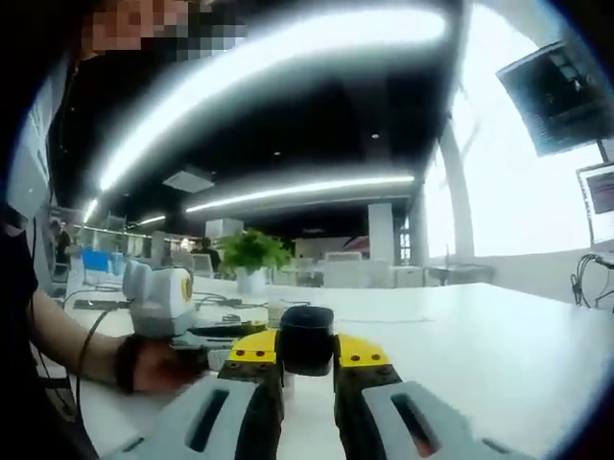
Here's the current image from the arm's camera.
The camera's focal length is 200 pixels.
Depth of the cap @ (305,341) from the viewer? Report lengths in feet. 0.3
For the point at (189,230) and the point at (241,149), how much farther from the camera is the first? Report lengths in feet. 5.3
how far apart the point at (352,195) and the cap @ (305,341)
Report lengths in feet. 15.7
